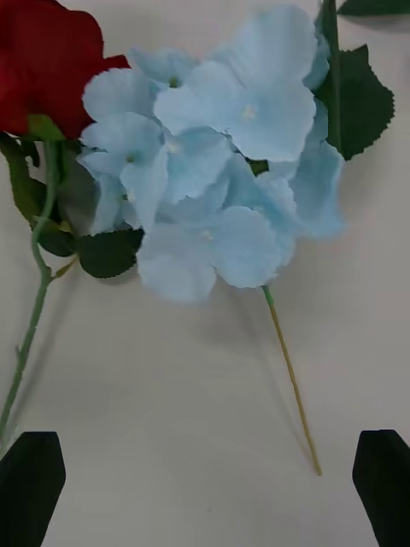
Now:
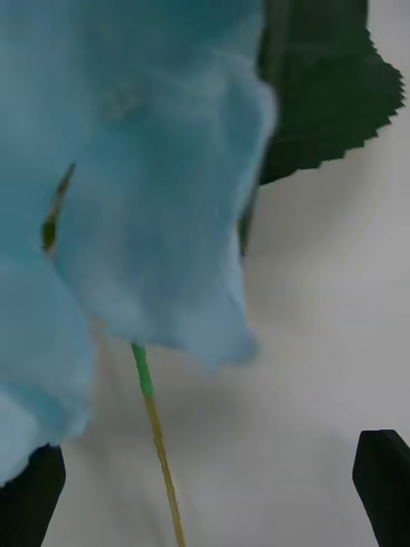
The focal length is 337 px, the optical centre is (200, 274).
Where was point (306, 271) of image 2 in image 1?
[351, 222]
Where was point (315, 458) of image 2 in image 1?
[372, 340]
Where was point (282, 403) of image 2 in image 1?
[346, 306]
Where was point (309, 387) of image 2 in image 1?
[362, 294]
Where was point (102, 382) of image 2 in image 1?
[234, 304]
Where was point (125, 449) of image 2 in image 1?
[252, 344]
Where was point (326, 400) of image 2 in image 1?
[375, 301]
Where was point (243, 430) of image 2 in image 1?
[323, 325]
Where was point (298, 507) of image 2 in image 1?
[364, 372]
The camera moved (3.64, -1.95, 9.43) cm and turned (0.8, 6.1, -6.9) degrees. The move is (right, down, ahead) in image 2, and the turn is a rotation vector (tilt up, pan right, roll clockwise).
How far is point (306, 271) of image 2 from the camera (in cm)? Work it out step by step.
Same point in image 1: (351, 222)
Lens distortion: small
Without the rotation = (351, 222) rotated by (-0.8, -6.1, 6.9) degrees = (314, 244)
Parallax in y = 244 - 271 = -27 px
Pixels from centre = 244 - 274 = -30 px
Depth = (focal length · move down - pixels from centre · move ahead) / parallax = (337 · (-1.95) - (-30) · 9.43) / (-27) = (-657.15 - (-282.9)) / (-27) = -374.25 / (-27) = 13.9 cm
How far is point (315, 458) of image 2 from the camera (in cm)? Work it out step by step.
Same point in image 1: (372, 340)
Lens distortion: small
Without the rotation = (372, 340) rotated by (-0.8, -6.1, 6.9) degrees = (321, 359)
Parallax in y = 359 - 458 = -99 px
Pixels from centre = 359 - 274 = 85 px
Depth = (focal length · move down - pixels from centre · move ahead) / parallax = (337 · (-1.95) - 85 · 9.43) / (-99) = (-657.15 - 801.55) / (-99) = -1458.7 / (-99) = 14.7 cm
